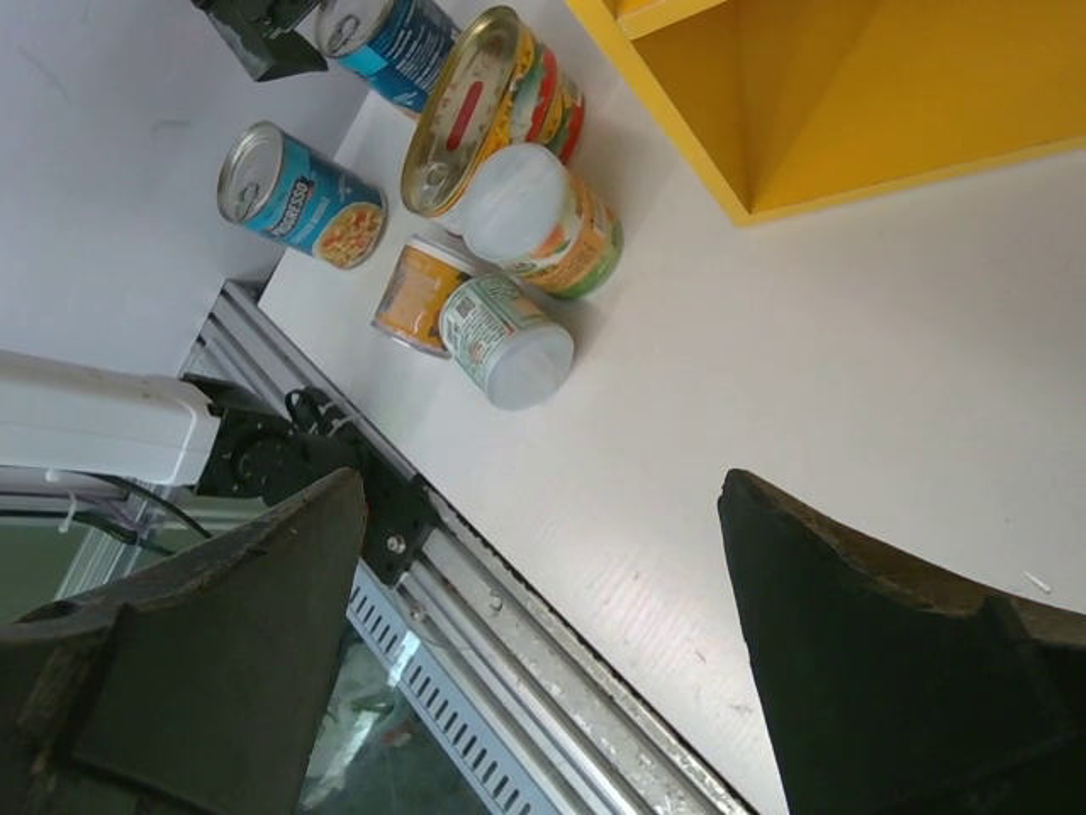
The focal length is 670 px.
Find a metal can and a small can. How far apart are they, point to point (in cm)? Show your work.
Metal can: pixel (428, 272), depth ≈ 46.6 cm
Small can: pixel (289, 194), depth ≈ 51.9 cm
Difference across the image ≈ 14.0 cm
Depth difference = 51.9 - 46.6 = 5.3 cm
Distance = √(difference across the image² + depth difference²) = √(14.0² + 5.3²) = 15.0 cm
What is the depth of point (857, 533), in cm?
10.5
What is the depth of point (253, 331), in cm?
67.6
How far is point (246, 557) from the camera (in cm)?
9.3
